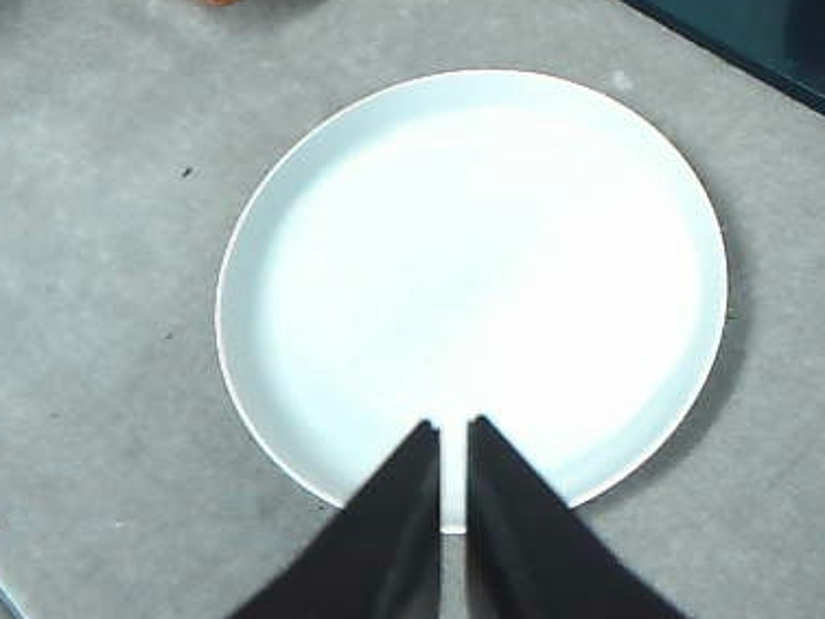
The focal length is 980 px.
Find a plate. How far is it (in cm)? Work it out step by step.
Pixel: (486, 243)
Edges: (219, 354), (720, 241)
Size in the image = sqrt((720 - 219)^2 + (354 - 241)^2) = 514 px
True size: about 18.3 cm
Distance from the camera = focal length * true size / size in the image = 980 * 18.3 / 514 = 34.9 cm
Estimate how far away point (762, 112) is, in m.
0.392
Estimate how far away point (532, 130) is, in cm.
39.7
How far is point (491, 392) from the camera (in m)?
0.348
